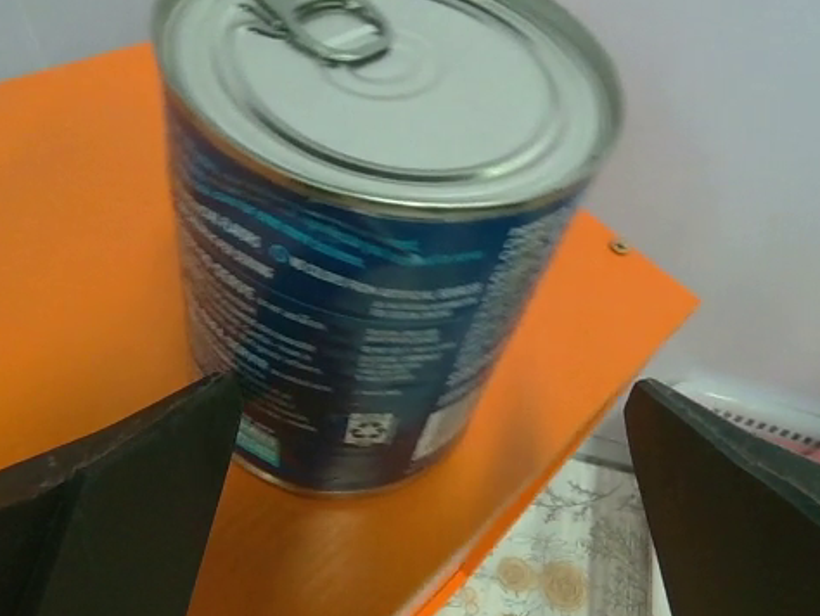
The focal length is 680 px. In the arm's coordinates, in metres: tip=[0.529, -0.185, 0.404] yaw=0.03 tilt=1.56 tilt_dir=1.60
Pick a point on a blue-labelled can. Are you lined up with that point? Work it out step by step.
Blue-labelled can: pixel (393, 118)
Spot straight below the gripper: (424, 393)
Error right in the image ≈ -0.020 m
Error up in the image ≈ 0.015 m
Image right, in the arm's axes = (cos(yaw), sin(yaw)) = (cos(0.03), sin(0.03)) = (1.000, 0.030)
Image up, in the arm's axes = (-sin(yaw), cos(yaw)) = (-0.030, 1.000)
Move = error right * image right + error up * image up = -0.020 * (1.000, 0.030) + 0.015 * (-0.030, 1.000) = (-0.020, 0.014) m
Goal = tip + move = (0.529, -0.185) + (-0.020, 0.014) = (0.509, -0.171) m
Distance to move = sqrt((-0.020)^2 + 0.014^2) = 0.024 m
Lined up (within 0.02 m)? 0.024 >= 0.02, so no
